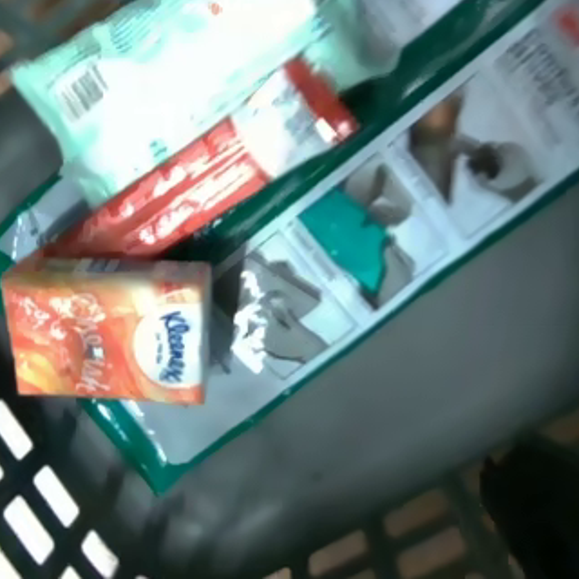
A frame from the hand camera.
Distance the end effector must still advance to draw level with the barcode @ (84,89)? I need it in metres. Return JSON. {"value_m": 0.158}
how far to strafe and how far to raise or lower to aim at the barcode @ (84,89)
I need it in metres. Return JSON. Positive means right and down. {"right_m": -0.053, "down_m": -0.030}
